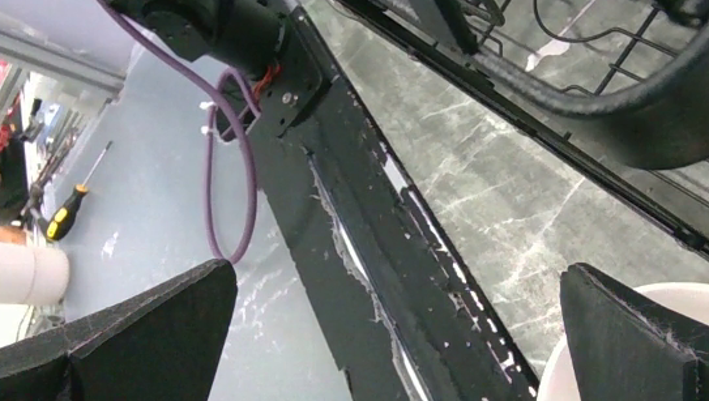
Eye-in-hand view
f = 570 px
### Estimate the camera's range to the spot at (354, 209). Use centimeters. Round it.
42

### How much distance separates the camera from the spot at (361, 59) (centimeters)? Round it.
46

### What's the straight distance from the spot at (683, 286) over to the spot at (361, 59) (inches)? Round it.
13

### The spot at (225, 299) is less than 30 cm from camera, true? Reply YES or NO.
YES

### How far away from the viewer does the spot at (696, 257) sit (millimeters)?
249

